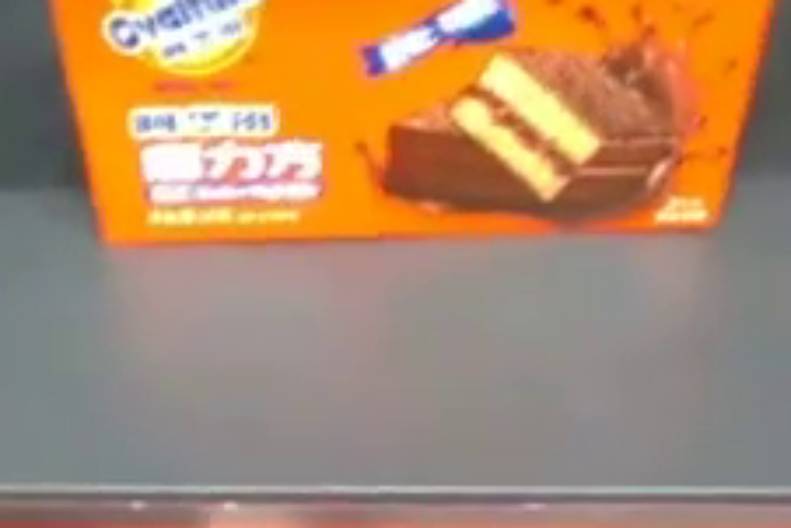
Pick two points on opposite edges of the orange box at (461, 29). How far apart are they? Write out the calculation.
Actual size ≈ 16.6 cm
Opposite edges: (62, 45), (769, 18)
Apparent size = √((769 - 62)² + (45 - 18)²) = 708 px
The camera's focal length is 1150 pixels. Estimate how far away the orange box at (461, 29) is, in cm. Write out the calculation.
Depth = focal length × actual size / apparent size = 1150 × 16.6 / 708 = 27.0 cm
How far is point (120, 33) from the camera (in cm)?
27.2
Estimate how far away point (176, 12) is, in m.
0.267
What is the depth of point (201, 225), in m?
0.310
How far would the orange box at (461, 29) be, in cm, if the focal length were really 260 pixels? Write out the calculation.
Depth = focal length × actual size / apparent size = 260 × 16.6 / 708 = 6.1 cm
